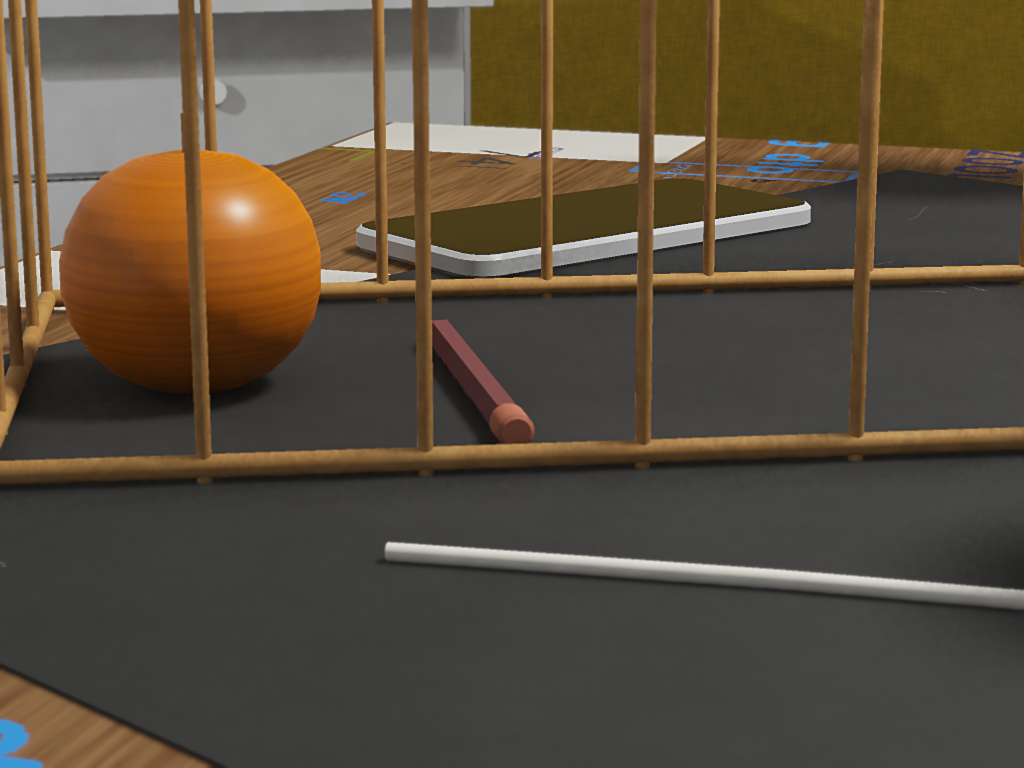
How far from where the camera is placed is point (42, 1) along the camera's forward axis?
2110mm

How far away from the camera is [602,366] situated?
62.3cm

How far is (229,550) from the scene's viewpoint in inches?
18.72

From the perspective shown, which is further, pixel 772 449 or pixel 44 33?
pixel 44 33

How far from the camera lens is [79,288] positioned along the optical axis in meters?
0.574

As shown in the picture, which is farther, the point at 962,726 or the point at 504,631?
the point at 504,631

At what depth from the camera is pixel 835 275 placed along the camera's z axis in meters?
0.713

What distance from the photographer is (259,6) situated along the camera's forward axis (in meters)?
2.156

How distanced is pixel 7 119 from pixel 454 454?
0.155 meters

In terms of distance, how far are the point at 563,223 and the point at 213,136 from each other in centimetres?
14.6

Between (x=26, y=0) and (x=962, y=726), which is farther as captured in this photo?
(x=26, y=0)

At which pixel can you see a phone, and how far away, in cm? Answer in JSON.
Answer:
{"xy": [583, 227], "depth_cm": 77.3}

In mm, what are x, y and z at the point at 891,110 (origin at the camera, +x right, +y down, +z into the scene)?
(602, -434, 3642)

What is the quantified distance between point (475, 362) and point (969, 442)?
13.1 cm

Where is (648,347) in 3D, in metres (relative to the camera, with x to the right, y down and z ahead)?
(0.031, -0.008, 0.524)

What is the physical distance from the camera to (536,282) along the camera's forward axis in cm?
70.3

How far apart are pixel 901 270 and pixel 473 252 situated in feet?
0.442

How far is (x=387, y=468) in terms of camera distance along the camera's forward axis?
0.524 meters
